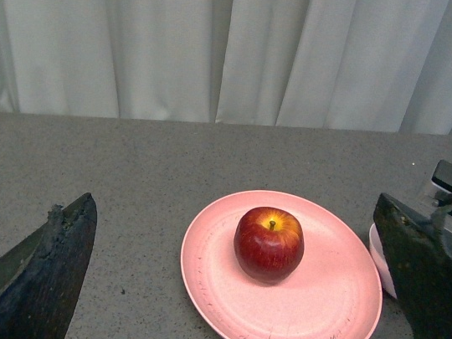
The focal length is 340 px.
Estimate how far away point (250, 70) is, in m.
0.64
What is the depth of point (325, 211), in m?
0.46
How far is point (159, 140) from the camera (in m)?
0.64
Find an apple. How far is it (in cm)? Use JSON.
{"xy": [269, 242], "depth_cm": 35.0}
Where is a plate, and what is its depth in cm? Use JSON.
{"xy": [310, 305], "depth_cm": 36.9}
